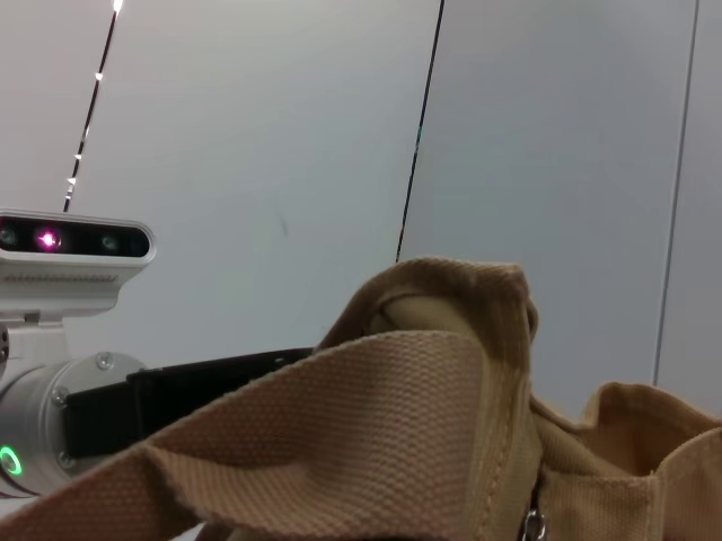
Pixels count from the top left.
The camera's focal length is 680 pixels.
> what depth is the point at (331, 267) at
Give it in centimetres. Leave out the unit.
87.9
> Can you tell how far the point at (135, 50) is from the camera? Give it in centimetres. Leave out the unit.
76.2
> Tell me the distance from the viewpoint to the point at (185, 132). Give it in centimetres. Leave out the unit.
78.8
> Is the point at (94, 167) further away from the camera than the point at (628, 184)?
Yes
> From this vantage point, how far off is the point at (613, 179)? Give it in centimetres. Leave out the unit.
64.9
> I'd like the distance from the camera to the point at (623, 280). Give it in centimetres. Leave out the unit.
61.9
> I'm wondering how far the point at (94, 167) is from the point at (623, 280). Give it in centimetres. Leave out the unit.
55.2
